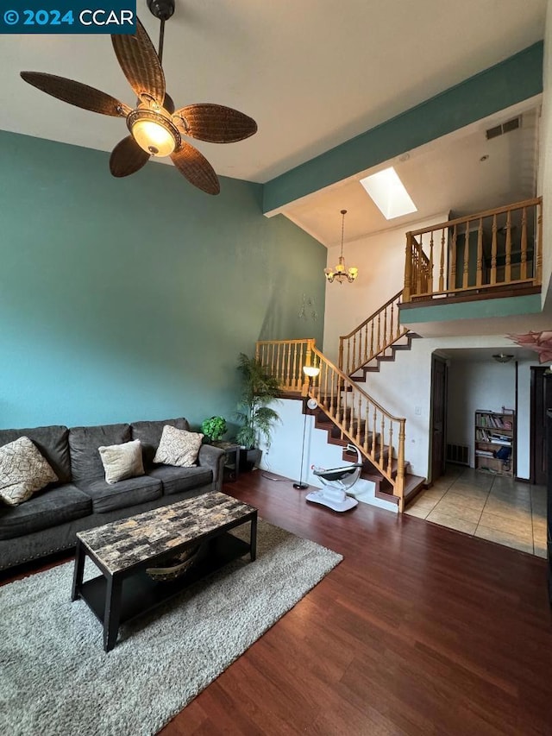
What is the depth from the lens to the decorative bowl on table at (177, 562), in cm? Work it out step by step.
Opposite edges: (147, 575), (200, 549)
Real span parallel to the image plane: about 39.9 cm
Span in pixels = sqrt((200 - 147)^2 + (575 - 549)^2) = 59 px
Focal length: about 290 px
Distance = focal length * real span / span in pixels = 290 * 39.9 / 59 = 196.1 cm
